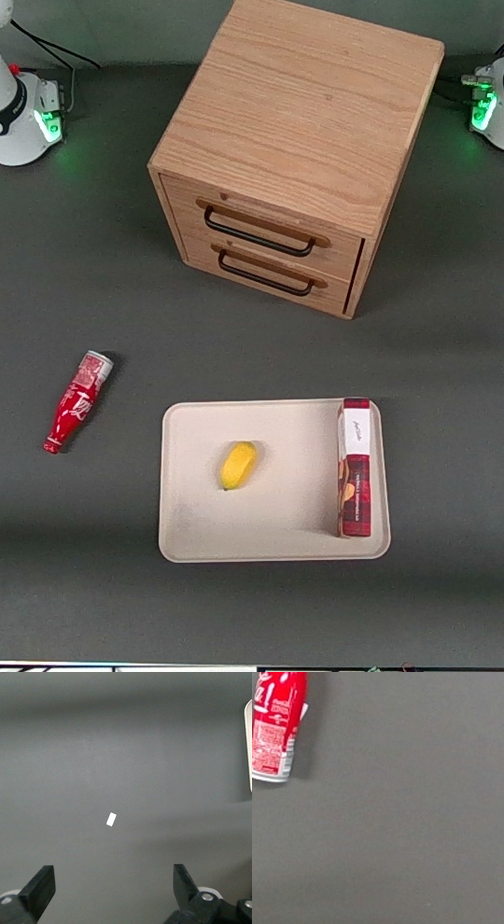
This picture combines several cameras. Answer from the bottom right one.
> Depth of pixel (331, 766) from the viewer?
roughly 63.9cm
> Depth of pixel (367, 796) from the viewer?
roughly 64.4cm
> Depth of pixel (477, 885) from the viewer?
roughly 65.8cm
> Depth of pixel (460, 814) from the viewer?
roughly 63.9cm
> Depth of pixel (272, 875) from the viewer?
roughly 67.5cm
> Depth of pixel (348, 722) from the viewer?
roughly 62.6cm
